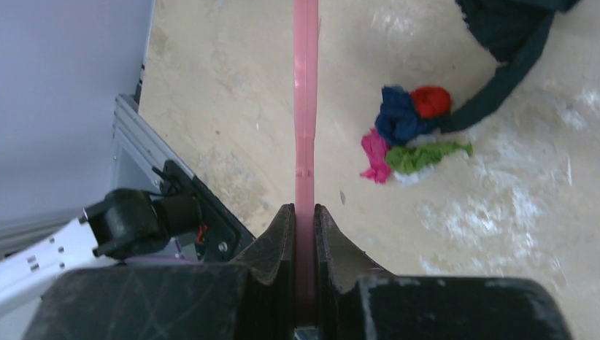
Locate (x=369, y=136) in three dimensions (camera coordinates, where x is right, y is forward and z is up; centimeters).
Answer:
(6.6, 30.0, 3.2)

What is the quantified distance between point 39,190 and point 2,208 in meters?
0.059

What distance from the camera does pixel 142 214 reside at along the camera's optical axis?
0.413 meters

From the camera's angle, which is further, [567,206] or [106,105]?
[106,105]

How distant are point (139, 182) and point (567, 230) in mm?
672

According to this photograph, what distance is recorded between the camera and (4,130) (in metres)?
0.528

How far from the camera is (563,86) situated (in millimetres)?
215

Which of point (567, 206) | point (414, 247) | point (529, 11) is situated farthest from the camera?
point (414, 247)

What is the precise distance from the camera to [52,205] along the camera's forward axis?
662mm

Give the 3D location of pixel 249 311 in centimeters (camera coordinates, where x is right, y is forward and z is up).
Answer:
(-0.6, 3.5, -1.6)

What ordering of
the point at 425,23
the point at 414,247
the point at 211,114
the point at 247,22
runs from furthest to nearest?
1. the point at 211,114
2. the point at 247,22
3. the point at 414,247
4. the point at 425,23

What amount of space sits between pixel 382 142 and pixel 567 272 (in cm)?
17.2

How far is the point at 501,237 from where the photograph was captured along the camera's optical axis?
0.835 feet

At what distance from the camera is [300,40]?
12.3 cm

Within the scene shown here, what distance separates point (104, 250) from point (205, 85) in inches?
10.02

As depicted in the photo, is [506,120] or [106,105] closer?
[506,120]

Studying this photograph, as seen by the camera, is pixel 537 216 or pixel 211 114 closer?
pixel 537 216

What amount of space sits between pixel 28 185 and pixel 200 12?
1.566ft

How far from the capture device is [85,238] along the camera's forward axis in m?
0.390

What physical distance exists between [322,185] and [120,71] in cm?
48.1

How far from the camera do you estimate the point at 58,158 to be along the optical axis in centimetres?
61.5

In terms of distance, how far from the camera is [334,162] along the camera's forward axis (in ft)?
1.133

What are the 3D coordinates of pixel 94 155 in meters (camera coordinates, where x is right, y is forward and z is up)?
(-0.426, 0.665, 0.031)
